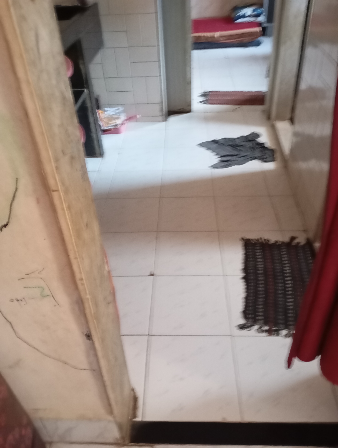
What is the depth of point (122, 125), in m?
2.723
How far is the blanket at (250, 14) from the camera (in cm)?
473.2
